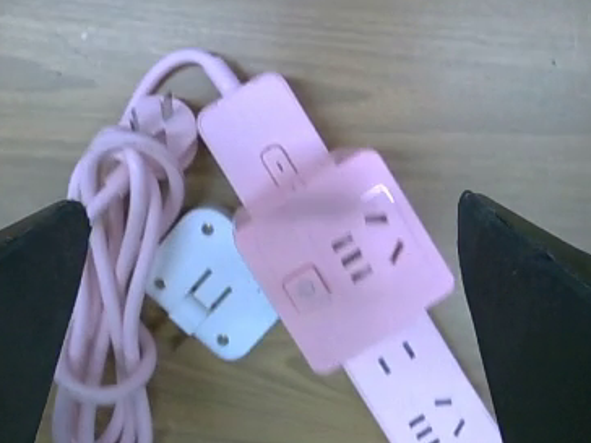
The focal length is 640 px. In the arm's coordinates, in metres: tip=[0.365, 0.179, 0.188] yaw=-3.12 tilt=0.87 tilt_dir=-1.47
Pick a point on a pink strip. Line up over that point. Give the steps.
Pink strip: at (427, 417)
Going straight down, the gripper lands at: (297, 184)
Error right in the image ≈ 0.051 m
Error up in the image ≈ -0.109 m
Image right, in the arm's axes = (cos(yaw), sin(yaw)) = (cos(-3.12), sin(-3.12)) = (-1.000, -0.022)
Image up, in the arm's axes = (-sin(yaw), cos(yaw)) = (0.022, -1.000)
Move = error right * image right + error up * image up = 0.051 * (-1.000, -0.022) + (-0.109) * (0.022, -1.000) = (-0.053, 0.108) m
New position = tip + move = (0.365, 0.179) + (-0.053, 0.108) = (0.312, 0.287) m
Distance to move = sqrt((-0.053)^2 + 0.108^2) = 0.120 m
Lined up before the move (within 0.02 m)? 0.120 >= 0.02, so no
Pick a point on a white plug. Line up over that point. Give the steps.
White plug: at (208, 288)
Going straight down, the gripper lands at: (297, 184)
Error right in the image ≈ -0.049 m
Error up in the image ≈ -0.056 m
Image right, in the arm's axes = (cos(yaw), sin(yaw)) = (cos(-3.12), sin(-3.12)) = (-1.000, -0.022)
Image up, in the arm's axes = (-sin(yaw), cos(yaw)) = (0.022, -1.000)
Move = error right * image right + error up * image up = -0.049 * (-1.000, -0.022) + (-0.056) * (0.022, -1.000) = (0.048, 0.057) m
New position = tip + move = (0.365, 0.179) + (0.048, 0.057) = (0.413, 0.236) m
Distance to move = sqrt(0.048^2 + 0.057^2) = 0.075 m
Lined up before the move (within 0.02 m)? 0.075 >= 0.02, so no
